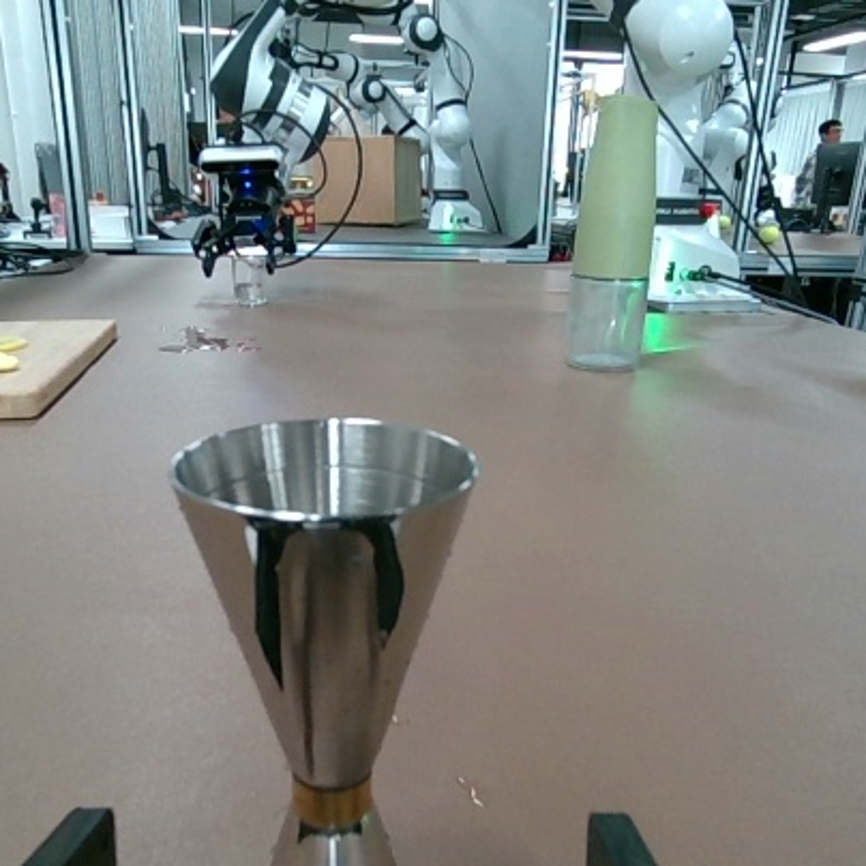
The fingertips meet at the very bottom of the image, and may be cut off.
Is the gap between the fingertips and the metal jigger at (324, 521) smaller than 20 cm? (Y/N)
Y
